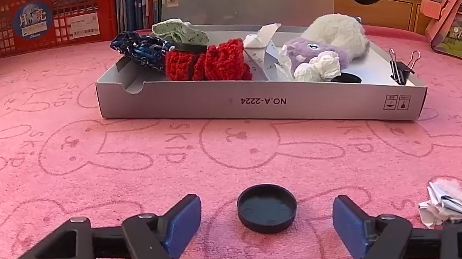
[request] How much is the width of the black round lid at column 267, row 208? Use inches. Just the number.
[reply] 1.3
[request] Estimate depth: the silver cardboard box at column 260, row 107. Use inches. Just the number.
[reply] 10.1
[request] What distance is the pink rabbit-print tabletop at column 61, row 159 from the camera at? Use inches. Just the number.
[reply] 7.8
